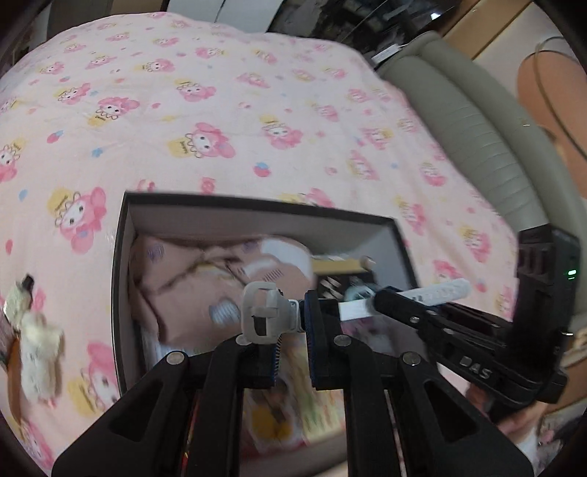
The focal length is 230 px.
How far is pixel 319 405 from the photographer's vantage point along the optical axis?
7.20 inches

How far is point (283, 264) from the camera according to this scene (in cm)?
23.5

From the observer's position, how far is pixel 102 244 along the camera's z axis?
0.186 metres

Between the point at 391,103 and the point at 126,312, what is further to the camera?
the point at 391,103

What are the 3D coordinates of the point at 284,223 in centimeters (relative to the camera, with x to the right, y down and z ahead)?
(-0.7, -1.7, 22.7)

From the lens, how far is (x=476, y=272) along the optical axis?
384mm

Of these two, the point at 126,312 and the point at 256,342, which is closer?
the point at 256,342

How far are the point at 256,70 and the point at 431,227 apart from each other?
23.75 inches

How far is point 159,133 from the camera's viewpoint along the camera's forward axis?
0.274 metres

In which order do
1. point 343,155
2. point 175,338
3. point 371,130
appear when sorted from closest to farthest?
1. point 175,338
2. point 343,155
3. point 371,130

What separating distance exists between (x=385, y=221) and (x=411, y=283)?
3.36 inches

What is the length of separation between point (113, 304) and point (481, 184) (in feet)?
3.260

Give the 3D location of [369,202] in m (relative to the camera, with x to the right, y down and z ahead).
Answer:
(0.149, -0.072, 0.413)

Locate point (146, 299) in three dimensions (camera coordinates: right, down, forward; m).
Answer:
(-0.122, 0.050, 0.156)

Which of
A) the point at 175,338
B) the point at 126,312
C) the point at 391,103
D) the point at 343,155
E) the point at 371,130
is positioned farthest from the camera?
the point at 391,103

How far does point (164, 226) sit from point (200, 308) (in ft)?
0.264

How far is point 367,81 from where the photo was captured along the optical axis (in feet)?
2.184

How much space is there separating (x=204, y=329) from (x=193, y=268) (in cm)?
6.3

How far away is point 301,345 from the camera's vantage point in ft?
0.676

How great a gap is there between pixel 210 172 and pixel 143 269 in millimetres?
174

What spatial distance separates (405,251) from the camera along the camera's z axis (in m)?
0.256

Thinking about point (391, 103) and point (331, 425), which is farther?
point (391, 103)

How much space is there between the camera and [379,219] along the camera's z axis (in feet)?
0.858
